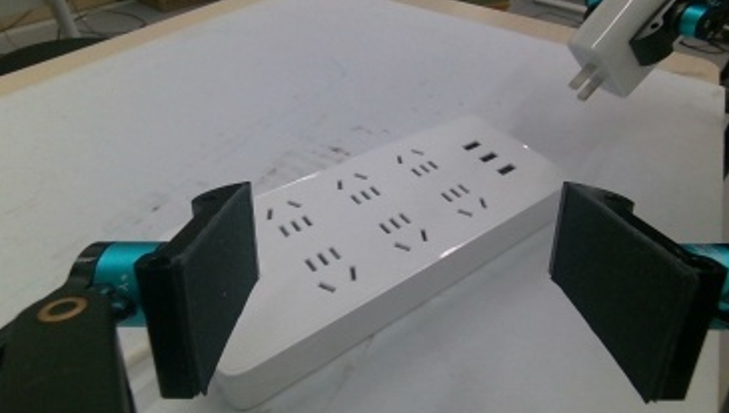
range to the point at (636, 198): 11 inches
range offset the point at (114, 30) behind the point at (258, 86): 66 inches
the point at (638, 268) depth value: 3 inches
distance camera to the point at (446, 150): 10 inches
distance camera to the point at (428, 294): 8 inches
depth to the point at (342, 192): 9 inches
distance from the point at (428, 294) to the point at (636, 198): 7 inches
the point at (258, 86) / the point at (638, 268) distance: 14 inches
